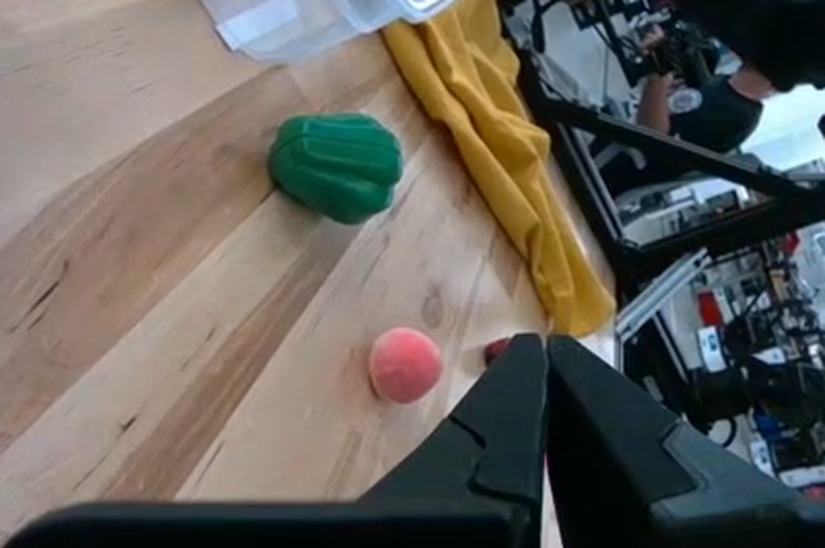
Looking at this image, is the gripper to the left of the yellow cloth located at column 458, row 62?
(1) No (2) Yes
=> 1
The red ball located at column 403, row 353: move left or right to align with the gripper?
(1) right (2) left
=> 1
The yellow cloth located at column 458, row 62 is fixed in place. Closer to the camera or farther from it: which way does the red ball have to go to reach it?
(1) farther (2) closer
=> 1
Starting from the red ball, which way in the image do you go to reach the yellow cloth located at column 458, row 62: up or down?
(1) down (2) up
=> 2
